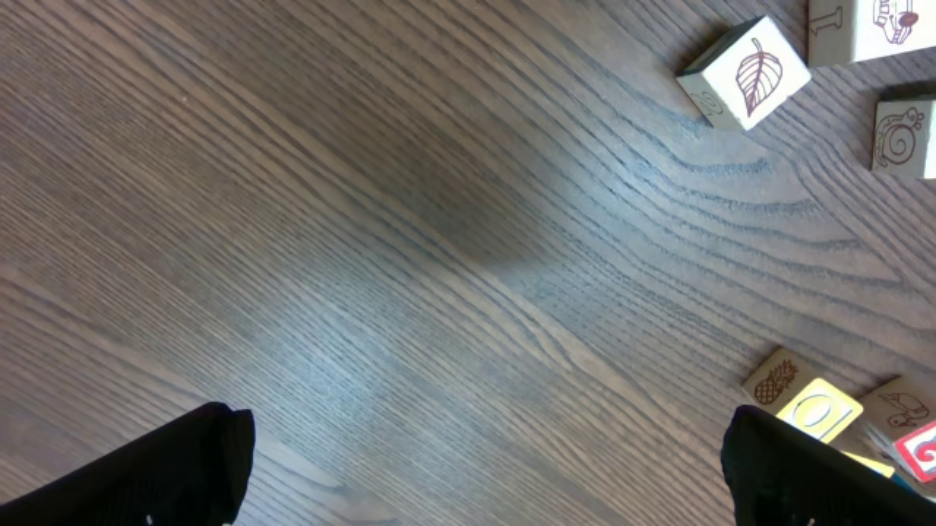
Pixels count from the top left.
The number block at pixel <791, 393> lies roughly 197 mm from the fingertips.
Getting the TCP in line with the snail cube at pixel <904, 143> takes 178 mm right and 32 mm up.
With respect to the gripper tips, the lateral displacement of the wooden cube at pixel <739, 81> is 102 mm right.
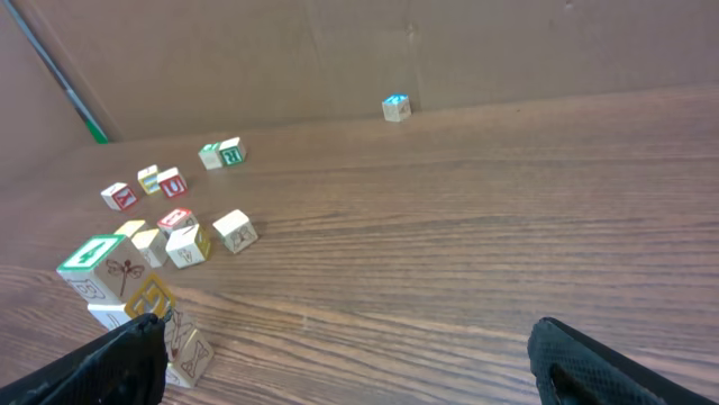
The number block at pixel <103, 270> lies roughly 178 mm from the fingertips.
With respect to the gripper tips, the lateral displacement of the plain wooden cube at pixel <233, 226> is 127 mm left.
